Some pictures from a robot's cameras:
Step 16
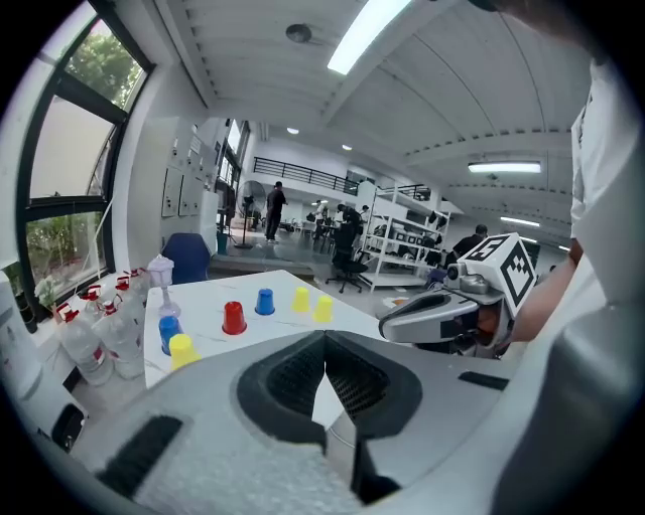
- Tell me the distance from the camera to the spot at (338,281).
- 3.00 metres
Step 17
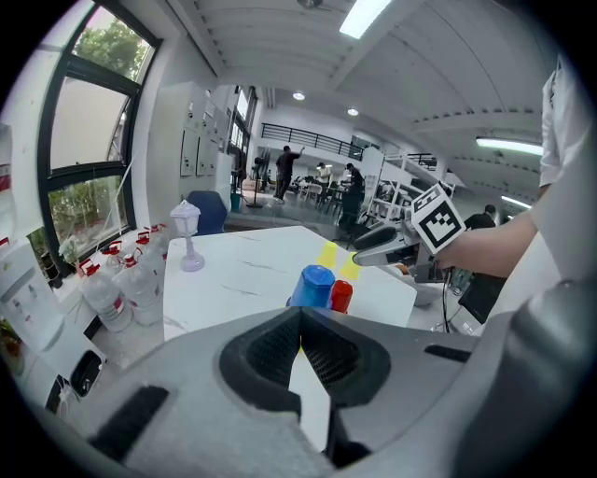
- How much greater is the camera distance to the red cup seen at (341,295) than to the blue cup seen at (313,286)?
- 0.11 metres
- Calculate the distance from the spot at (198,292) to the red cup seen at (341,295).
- 0.33 metres
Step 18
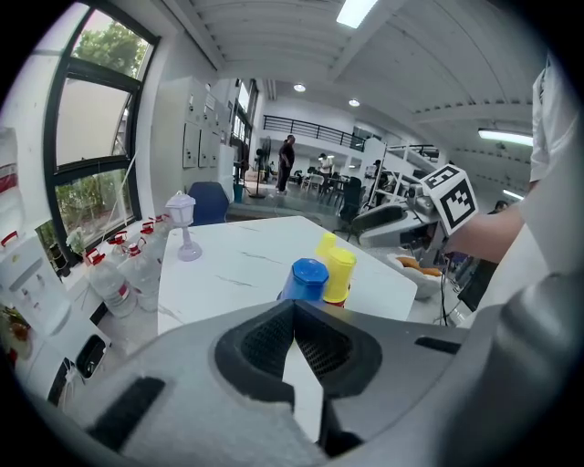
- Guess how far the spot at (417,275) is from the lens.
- 1.17 metres
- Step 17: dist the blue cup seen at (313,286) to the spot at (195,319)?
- 0.25 metres
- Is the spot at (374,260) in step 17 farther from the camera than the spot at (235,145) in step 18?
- no
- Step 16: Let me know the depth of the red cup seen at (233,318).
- 0.36 metres
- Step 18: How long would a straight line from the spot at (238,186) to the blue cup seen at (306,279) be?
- 3.08 metres
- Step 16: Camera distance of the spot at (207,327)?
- 0.36 metres
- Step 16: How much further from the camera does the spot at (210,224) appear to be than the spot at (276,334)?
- 1.57 metres
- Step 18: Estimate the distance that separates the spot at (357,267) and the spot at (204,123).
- 1.93 metres
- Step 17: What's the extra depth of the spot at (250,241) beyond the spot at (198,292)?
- 0.30 metres
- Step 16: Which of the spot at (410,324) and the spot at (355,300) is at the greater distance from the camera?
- the spot at (355,300)
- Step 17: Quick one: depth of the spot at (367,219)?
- 2.63 metres
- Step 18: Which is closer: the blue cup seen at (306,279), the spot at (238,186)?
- the blue cup seen at (306,279)
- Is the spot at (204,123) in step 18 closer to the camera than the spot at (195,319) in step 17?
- no
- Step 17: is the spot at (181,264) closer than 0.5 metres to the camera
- yes
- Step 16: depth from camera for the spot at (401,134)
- 2.06 metres
